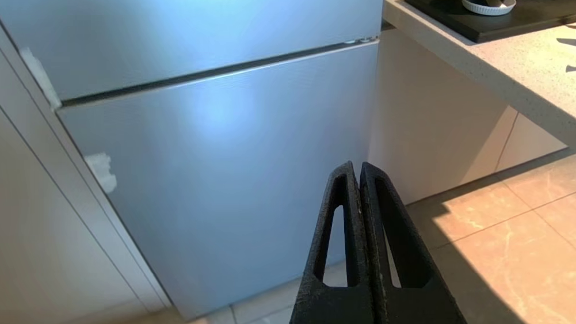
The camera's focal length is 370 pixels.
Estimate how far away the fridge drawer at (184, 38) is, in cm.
61.1
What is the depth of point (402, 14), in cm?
74.7
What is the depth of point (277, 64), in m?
0.723
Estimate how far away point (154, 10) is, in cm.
57.8
